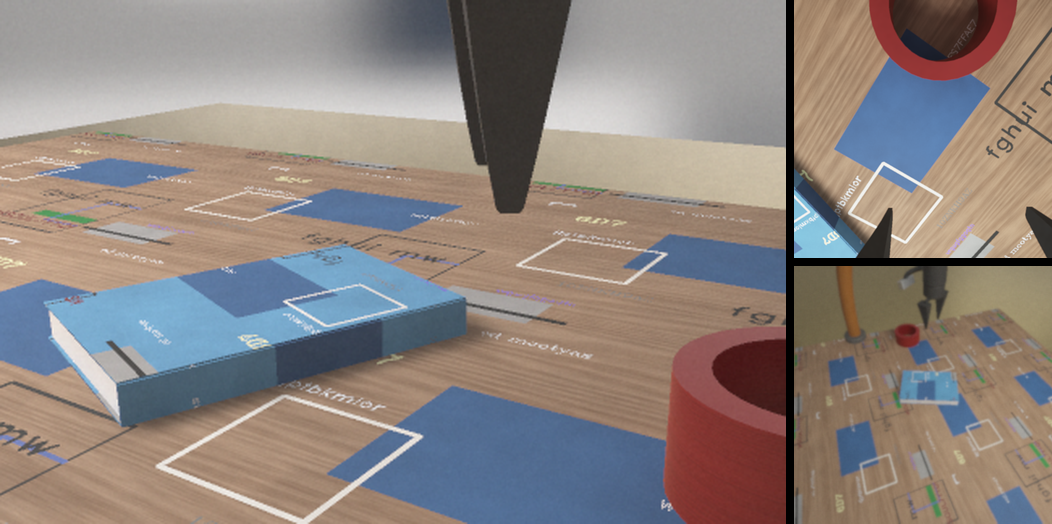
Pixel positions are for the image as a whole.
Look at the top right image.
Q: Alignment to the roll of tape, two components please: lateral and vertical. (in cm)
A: 2 right, 9 up
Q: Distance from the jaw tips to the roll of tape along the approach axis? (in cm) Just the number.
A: 7
